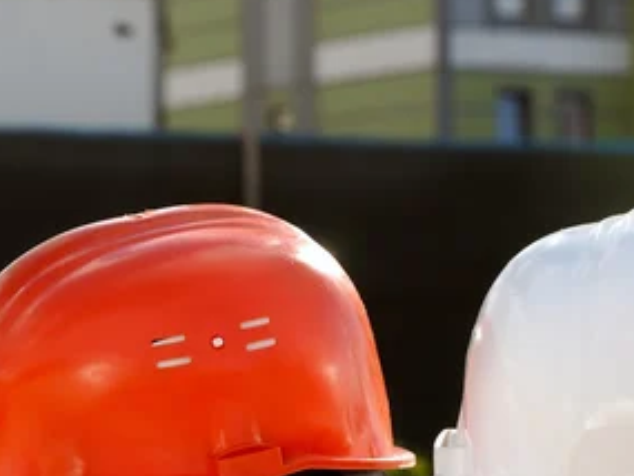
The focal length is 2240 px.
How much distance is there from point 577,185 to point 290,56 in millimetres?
22319

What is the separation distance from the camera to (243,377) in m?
4.74

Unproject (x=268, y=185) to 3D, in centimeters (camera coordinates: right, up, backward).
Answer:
(-31, 33, -1439)

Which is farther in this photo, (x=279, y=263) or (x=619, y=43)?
(x=619, y=43)

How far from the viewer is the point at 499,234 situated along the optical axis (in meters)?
15.0

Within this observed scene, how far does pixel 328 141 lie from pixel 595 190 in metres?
2.15

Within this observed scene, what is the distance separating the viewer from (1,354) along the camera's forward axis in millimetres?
4646

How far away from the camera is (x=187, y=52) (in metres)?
39.8

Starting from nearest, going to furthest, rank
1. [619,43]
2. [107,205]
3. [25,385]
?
[25,385]
[107,205]
[619,43]

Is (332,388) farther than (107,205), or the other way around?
(107,205)

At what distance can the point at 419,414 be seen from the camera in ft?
47.3

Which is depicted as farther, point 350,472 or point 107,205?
point 107,205

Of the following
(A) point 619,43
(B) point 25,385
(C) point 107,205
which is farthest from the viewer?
(A) point 619,43

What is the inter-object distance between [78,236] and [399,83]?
3053 centimetres

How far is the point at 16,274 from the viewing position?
188 inches

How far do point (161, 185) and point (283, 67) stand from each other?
23591mm

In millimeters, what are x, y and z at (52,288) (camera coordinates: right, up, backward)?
(-554, -105, -4692)

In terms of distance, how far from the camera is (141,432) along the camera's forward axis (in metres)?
4.63

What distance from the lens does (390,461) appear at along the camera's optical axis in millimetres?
4998

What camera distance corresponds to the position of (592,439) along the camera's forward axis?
170 inches

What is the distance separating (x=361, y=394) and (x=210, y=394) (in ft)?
1.38

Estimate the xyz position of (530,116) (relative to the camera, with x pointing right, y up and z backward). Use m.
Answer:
(3.40, 1.93, -35.76)

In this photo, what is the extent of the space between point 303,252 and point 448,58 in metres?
29.7
